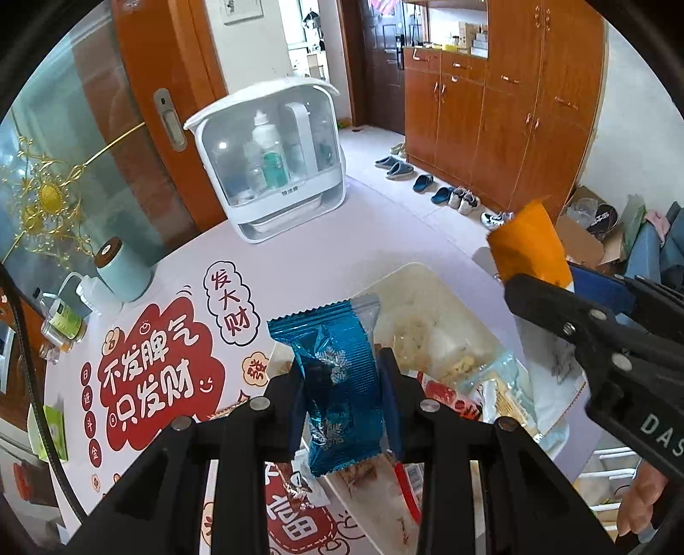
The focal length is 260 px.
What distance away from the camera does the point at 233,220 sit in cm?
44.3

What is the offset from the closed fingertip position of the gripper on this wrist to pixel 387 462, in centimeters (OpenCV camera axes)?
(5.0, 14.9, 10.1)

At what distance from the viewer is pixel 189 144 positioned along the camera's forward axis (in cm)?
42.9

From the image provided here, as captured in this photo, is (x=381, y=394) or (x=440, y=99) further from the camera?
(x=440, y=99)

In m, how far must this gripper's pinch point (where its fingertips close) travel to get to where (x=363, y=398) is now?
0.034

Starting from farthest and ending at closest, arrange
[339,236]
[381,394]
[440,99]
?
[440,99] → [339,236] → [381,394]

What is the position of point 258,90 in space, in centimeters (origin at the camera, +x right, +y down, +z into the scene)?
(-13.2, -32.3, 32.0)

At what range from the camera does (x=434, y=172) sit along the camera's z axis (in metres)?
1.795

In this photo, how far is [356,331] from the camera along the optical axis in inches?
4.06

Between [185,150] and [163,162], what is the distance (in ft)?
0.198

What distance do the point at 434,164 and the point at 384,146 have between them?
72.3cm

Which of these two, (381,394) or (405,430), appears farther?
(381,394)

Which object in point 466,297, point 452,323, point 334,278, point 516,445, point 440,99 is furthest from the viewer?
point 440,99

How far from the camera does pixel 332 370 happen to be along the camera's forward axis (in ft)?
0.324

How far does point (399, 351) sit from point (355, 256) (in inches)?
7.96

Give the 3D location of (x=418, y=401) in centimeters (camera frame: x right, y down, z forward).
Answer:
(2.6, 3.7, 7.9)

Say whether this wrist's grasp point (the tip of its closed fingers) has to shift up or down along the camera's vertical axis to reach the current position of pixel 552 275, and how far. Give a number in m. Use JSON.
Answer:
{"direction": "up", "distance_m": 0.042}

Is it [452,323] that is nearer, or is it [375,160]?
[452,323]

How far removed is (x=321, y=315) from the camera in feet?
0.345

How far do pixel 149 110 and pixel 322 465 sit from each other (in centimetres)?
61.7

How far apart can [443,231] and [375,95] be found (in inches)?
78.26

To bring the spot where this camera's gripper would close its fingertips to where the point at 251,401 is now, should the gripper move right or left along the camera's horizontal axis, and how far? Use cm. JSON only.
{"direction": "left", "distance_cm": 2.9}

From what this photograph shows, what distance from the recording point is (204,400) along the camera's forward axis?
330 millimetres

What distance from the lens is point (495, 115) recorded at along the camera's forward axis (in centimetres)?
107.9

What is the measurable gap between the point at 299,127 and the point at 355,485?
512mm

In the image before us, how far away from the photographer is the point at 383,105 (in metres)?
2.315

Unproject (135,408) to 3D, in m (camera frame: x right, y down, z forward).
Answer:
(-0.359, 0.210, 0.319)
